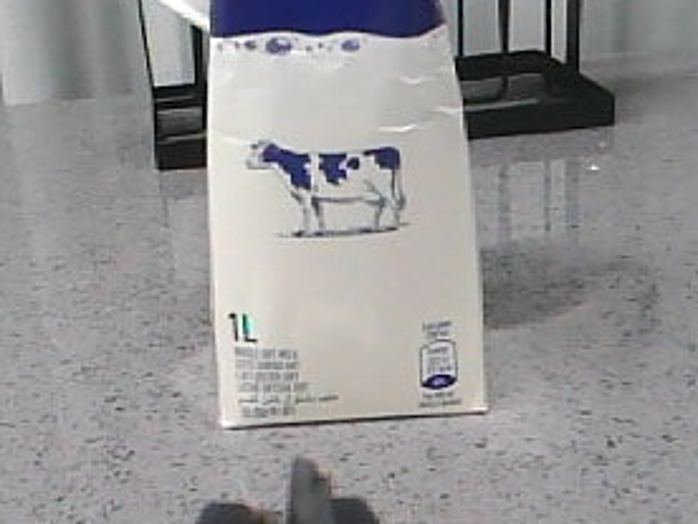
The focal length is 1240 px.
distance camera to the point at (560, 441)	33 cm
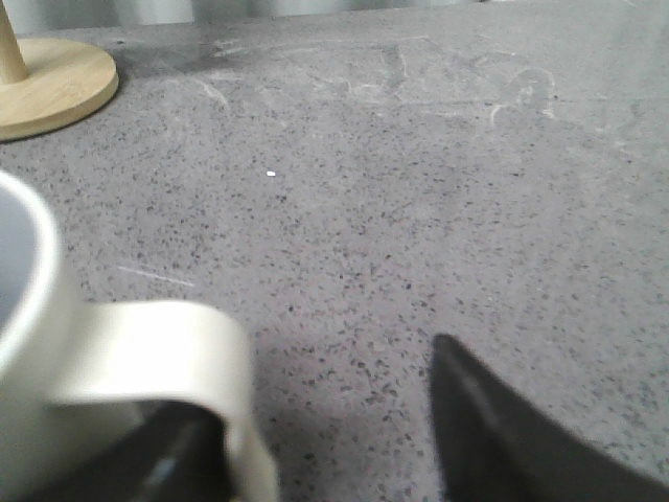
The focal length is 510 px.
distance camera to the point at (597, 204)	25 cm
